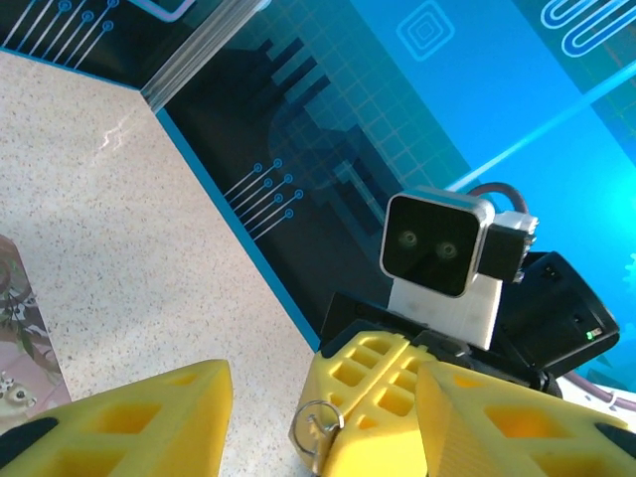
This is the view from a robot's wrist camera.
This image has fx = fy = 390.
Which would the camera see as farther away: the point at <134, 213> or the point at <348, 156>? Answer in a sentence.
The point at <348, 156> is farther.

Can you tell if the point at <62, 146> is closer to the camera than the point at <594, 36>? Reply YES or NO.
YES

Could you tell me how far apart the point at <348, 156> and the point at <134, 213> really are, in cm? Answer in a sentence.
My estimate is 37.6 centimeters.

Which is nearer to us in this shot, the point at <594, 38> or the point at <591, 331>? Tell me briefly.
Going with the point at <591, 331>.

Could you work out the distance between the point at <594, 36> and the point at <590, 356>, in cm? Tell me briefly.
roughly 56.6 centimeters

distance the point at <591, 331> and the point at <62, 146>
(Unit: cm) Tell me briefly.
approx 58.8 centimeters

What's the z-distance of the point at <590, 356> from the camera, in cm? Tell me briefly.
23.9 centimeters from the camera.

